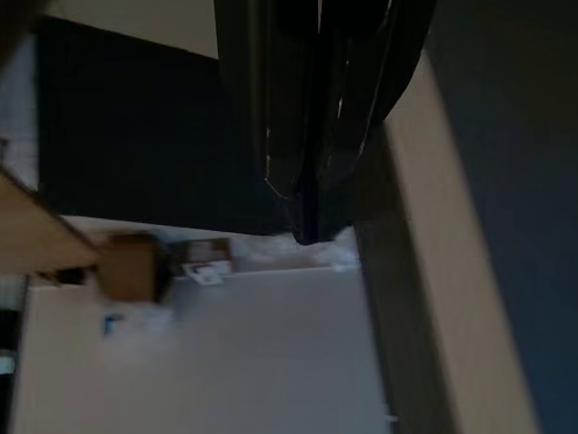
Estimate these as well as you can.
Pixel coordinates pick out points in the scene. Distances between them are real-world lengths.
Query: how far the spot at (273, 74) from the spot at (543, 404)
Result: 39.3 centimetres.
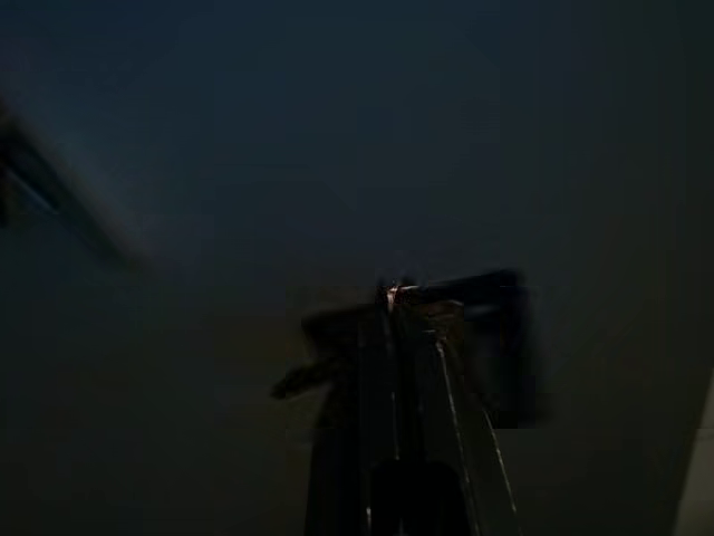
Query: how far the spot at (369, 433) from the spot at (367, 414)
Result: 0.3 centimetres.
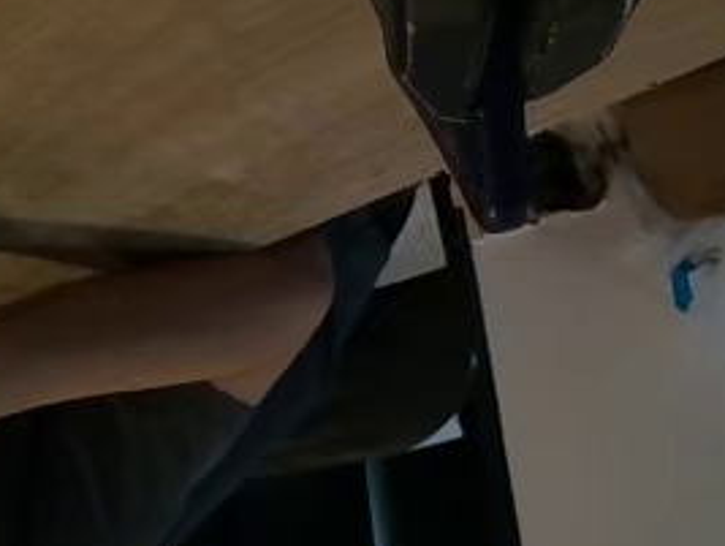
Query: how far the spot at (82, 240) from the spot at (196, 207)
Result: 6.6 centimetres.
